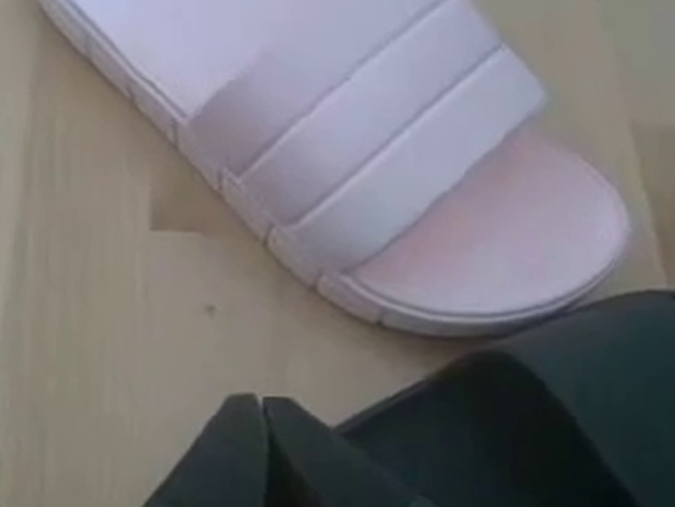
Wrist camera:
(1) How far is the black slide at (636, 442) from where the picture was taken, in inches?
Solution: I'd estimate 7.8 inches.
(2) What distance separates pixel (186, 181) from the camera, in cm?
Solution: Maybe 26.9 centimetres.
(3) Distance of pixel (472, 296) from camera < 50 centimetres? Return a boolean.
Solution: True
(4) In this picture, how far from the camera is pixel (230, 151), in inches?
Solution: The camera is 9.4 inches from pixel (230, 151).
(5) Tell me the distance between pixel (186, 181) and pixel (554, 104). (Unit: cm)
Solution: It comes to 14.6 centimetres.
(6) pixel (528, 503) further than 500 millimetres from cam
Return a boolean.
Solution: False
